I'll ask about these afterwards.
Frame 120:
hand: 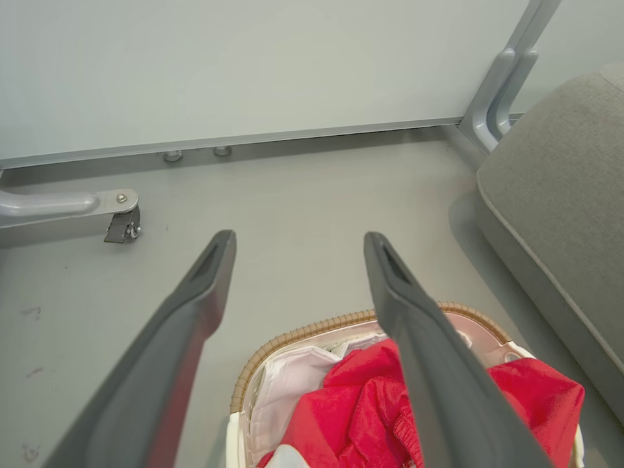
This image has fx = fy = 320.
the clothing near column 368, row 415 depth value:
30 centimetres
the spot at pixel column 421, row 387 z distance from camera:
7 centimetres
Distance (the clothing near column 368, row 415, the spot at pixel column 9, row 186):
70 centimetres
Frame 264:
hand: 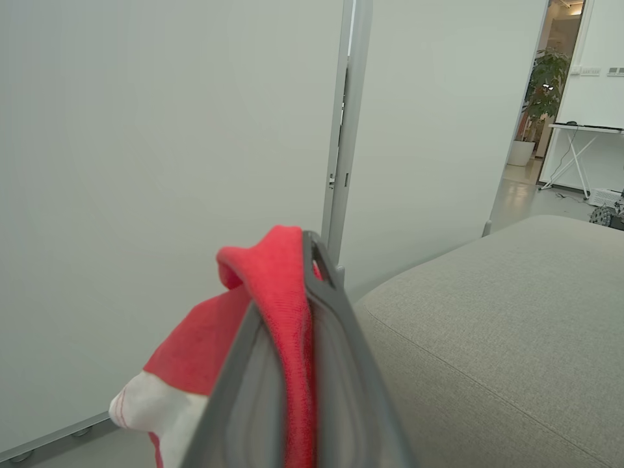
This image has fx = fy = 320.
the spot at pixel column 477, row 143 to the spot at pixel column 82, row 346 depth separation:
63 centimetres
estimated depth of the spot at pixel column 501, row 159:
130 centimetres
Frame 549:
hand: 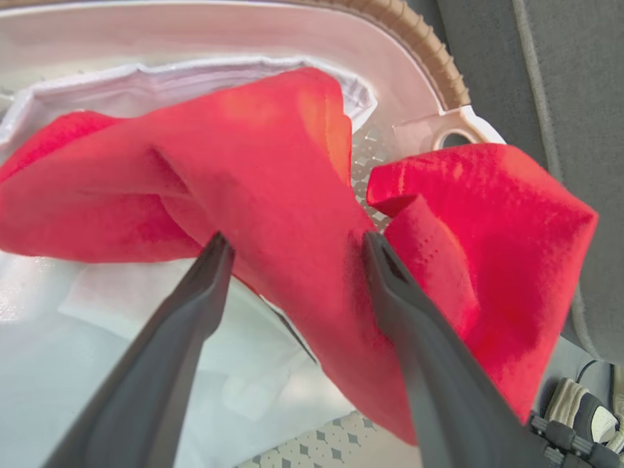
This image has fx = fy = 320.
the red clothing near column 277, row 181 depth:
9 centimetres
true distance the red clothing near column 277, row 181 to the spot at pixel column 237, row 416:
16 centimetres
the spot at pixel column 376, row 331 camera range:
9 centimetres
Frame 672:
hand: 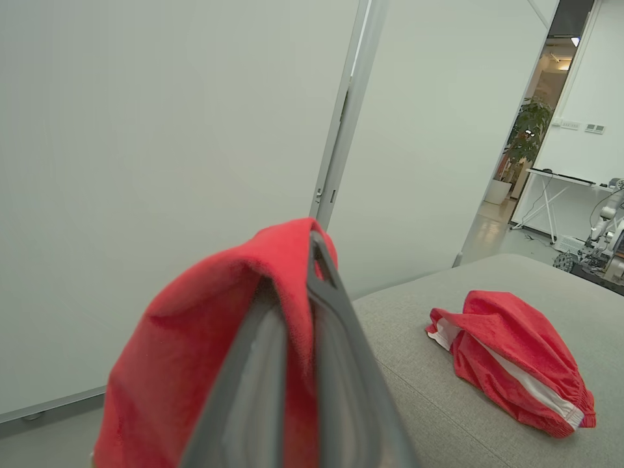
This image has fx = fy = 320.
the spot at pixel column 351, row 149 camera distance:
79 centimetres
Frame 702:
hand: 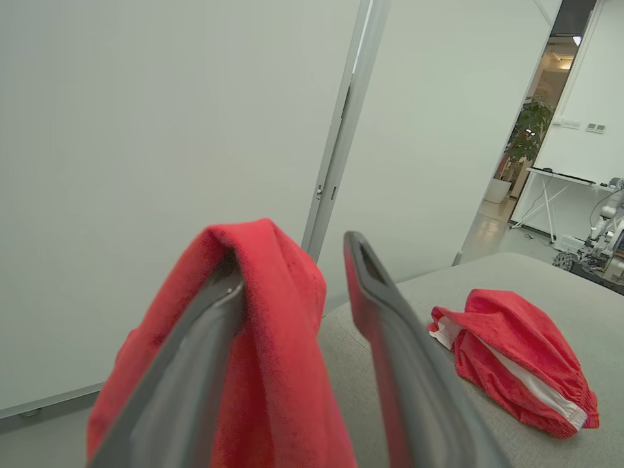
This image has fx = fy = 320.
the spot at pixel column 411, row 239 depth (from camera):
117 centimetres
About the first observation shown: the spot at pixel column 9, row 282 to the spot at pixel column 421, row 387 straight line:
60 centimetres
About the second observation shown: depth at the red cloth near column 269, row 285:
8 centimetres
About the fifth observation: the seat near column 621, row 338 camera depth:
69 centimetres
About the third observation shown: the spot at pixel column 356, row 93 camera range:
16 centimetres
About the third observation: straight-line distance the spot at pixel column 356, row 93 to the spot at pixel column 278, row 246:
11 centimetres
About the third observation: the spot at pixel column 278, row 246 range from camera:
9 centimetres
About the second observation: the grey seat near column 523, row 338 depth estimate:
46 centimetres
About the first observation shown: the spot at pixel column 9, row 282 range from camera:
43 centimetres
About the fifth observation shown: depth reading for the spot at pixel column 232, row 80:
52 centimetres
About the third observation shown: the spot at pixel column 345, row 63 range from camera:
15 centimetres
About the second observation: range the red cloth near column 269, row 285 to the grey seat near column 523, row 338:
51 centimetres
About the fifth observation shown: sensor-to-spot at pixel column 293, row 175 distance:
70 centimetres
